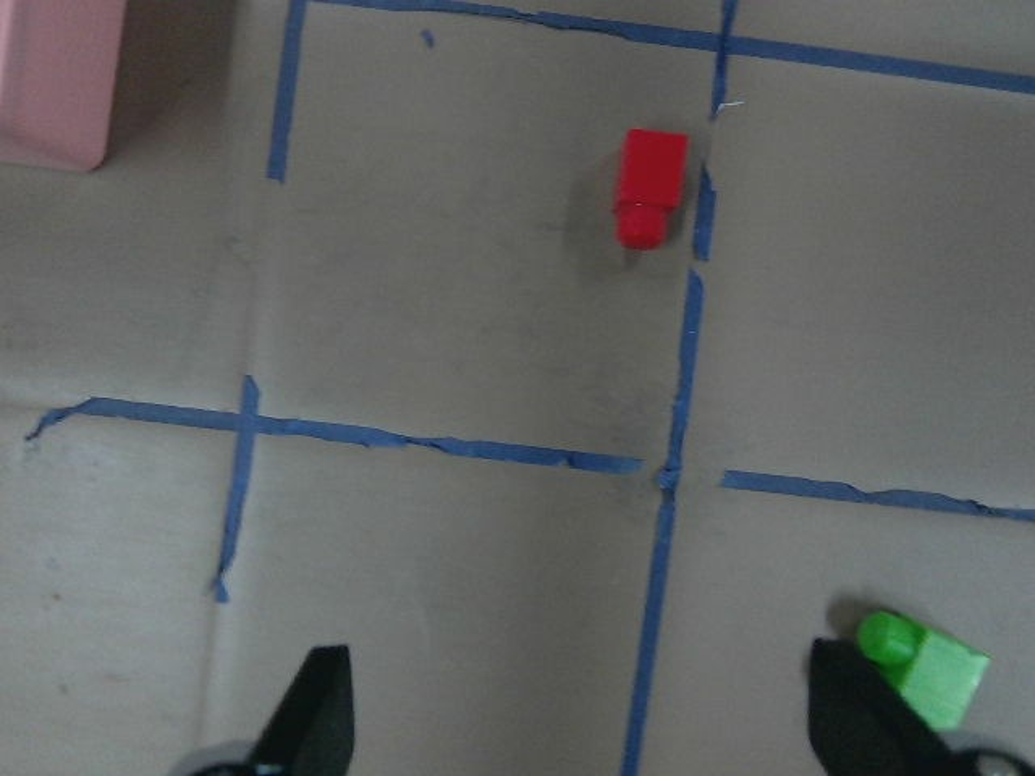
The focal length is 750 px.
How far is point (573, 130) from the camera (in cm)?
41.7
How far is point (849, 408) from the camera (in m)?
0.424
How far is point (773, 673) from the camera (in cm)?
42.8
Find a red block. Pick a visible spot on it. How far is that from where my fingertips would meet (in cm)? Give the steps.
Where the fingertips would meet: pixel (576, 658), depth ≈ 16.0 cm
Red block: pixel (652, 154), depth ≈ 38.6 cm
Forward = object depth - fingertip depth = 38.6 - 16.0 = 22.6 cm
Right of the fingertips ≈ 5.6 cm
Down from the fingertips ≈ -17.8 cm
Distance = √(forward² + right² + down²) = √(22.6² + 5.6² + (-17.8)²) = 29.3 cm
